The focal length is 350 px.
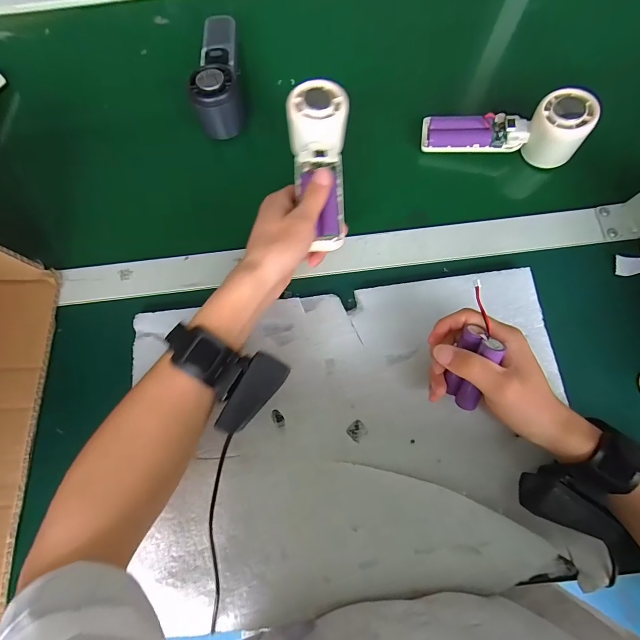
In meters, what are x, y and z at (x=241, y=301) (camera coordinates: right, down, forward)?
(-0.063, -0.015, 0.278)

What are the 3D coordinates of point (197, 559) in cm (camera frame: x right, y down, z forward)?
(-10.6, 20.7, 30.2)

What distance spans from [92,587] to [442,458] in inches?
10.51

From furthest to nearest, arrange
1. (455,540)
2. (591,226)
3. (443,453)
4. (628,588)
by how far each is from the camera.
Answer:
(628,588)
(591,226)
(443,453)
(455,540)

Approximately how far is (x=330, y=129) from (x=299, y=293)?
163mm

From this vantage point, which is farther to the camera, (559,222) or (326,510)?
(559,222)

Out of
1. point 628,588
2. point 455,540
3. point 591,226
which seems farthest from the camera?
point 628,588

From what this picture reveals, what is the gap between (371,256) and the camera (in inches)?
14.77

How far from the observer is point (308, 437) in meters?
0.325

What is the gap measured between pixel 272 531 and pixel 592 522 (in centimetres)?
25.5

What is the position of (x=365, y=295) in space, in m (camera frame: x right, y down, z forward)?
(0.046, -0.024, 0.355)

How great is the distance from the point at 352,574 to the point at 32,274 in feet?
1.432

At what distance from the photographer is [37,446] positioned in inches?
13.14

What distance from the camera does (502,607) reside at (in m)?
0.260

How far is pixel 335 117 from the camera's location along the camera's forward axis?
337 millimetres

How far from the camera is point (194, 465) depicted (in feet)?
1.033

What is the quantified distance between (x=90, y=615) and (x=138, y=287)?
282mm

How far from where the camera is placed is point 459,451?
1.025ft

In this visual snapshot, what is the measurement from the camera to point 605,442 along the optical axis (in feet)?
0.853

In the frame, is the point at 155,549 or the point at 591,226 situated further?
the point at 591,226

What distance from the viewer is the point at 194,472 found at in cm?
31.4

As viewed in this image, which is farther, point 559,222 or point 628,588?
point 628,588

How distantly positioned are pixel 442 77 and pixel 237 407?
57.6cm
